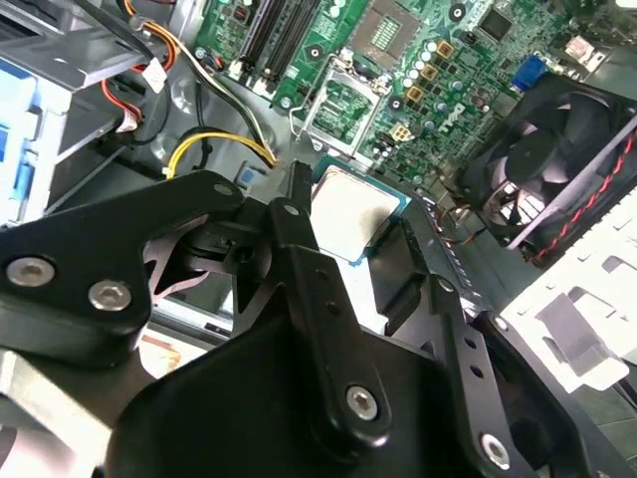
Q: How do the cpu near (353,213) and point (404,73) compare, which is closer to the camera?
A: The cpu near (353,213) is nearer.
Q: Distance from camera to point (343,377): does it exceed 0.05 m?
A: Yep.
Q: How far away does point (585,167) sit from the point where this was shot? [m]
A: Close to 0.191 m.
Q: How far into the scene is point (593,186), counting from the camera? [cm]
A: Roughly 19.6 cm.
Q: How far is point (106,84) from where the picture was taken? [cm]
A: Close to 23.5 cm.
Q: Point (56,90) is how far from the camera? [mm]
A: 168 mm, roughly.
